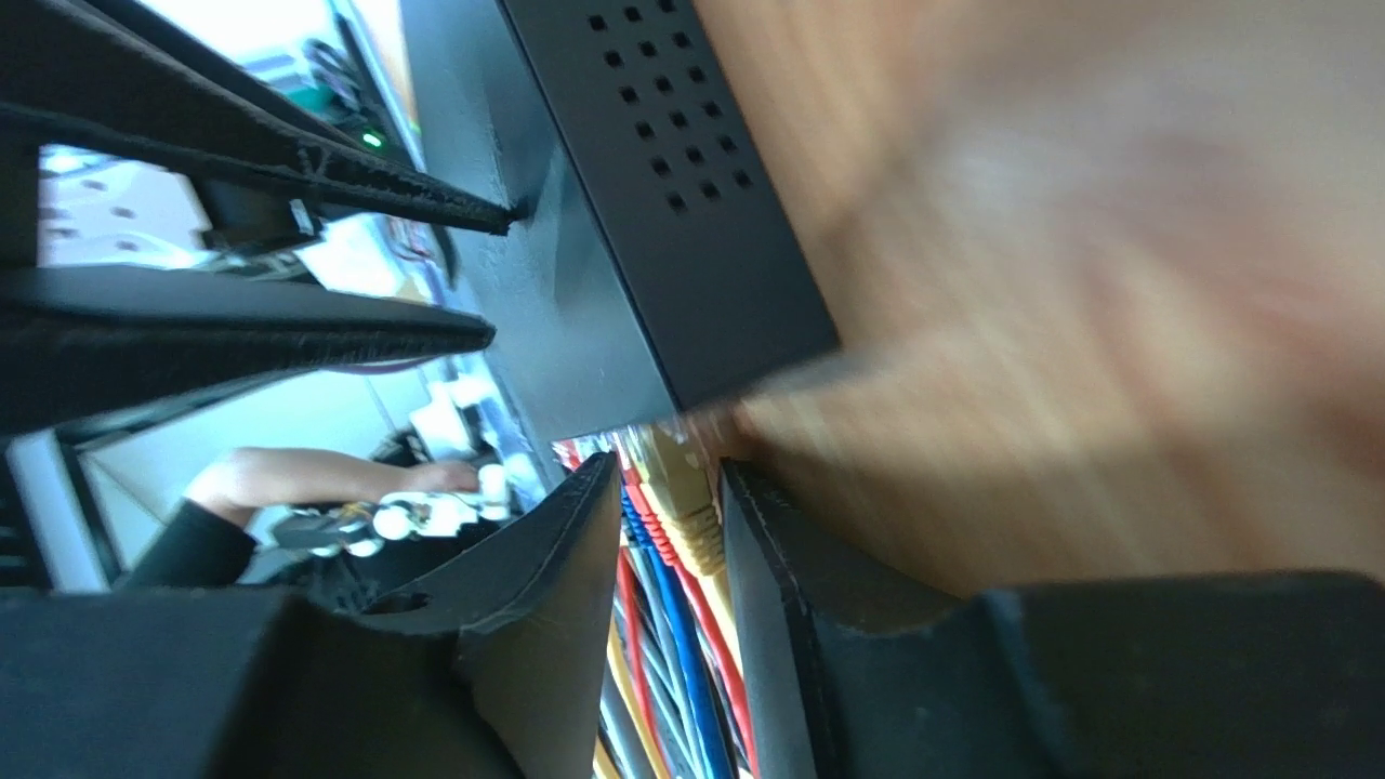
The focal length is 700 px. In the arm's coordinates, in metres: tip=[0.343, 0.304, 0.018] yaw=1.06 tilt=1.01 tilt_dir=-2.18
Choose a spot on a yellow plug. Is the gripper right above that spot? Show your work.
Yellow plug: at (690, 504)
Going straight down, the gripper lands at: (680, 467)
Error right in the picture ≈ 0.007 m
Error up in the picture ≈ -0.003 m
Picture right, in the arm's axes = (cos(yaw), sin(yaw)) = (cos(1.06), sin(1.06)) = (0.489, 0.872)
Picture up, in the arm's axes = (-sin(yaw), cos(yaw)) = (-0.872, 0.489)
Move = error right * picture right + error up * picture up = 0.007 * (0.489, 0.872) + (-0.003) * (-0.872, 0.489) = (0.006, 0.005) m
Target = tip + move = (0.343, 0.304) + (0.006, 0.005) = (0.349, 0.309) m
Distance to move = sqrt(0.006^2 + 0.005^2) = 0.008 m
Lined up (within 0.02 m)? 0.008 < 0.02, so yes
